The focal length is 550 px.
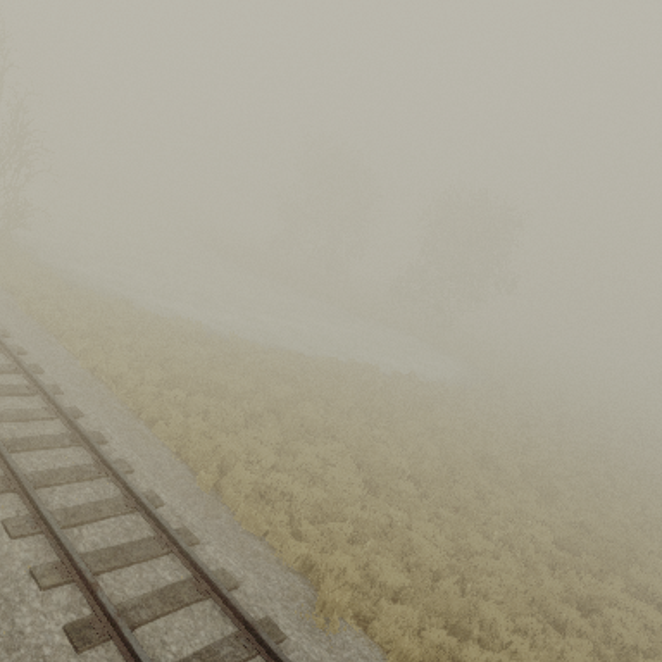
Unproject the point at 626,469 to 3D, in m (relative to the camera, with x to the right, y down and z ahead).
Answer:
(11.90, 5.60, 23.78)

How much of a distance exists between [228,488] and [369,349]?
69.7 feet

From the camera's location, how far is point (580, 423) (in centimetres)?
3099

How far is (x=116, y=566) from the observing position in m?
7.34

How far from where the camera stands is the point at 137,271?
28653 mm

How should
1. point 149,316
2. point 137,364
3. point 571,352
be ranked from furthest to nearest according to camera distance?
point 571,352
point 149,316
point 137,364

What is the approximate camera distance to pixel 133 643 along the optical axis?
20.1 ft

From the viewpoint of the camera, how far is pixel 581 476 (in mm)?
21278

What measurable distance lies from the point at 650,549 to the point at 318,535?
38.2ft

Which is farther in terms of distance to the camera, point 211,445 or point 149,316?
point 149,316

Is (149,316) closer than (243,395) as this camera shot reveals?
No

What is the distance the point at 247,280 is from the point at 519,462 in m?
23.7

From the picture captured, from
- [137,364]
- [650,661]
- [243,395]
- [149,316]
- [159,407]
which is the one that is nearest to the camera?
[650,661]

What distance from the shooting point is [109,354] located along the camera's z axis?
50.6 ft

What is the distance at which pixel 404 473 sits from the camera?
612 inches

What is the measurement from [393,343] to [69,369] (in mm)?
25119

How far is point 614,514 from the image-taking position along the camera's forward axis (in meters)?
18.0

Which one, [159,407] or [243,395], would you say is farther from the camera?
[243,395]

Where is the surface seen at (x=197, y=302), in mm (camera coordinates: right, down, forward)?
(-6747, -1443, 27043)

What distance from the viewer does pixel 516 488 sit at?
17.8 meters
